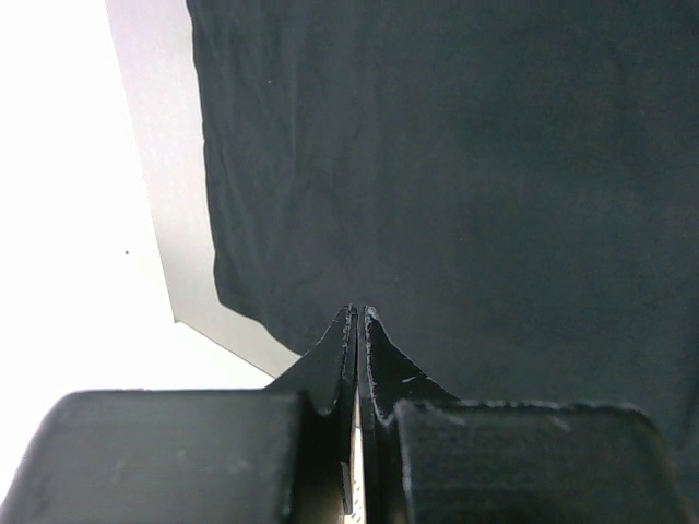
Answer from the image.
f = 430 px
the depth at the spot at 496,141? Its depth is about 20.4 centimeters.
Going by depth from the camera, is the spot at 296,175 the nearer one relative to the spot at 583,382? No.
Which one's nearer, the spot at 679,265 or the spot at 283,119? That's the spot at 679,265.
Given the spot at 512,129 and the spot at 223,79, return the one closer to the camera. Pretty sure it's the spot at 512,129.
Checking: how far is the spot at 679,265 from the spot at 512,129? About 9.0 centimeters apart.
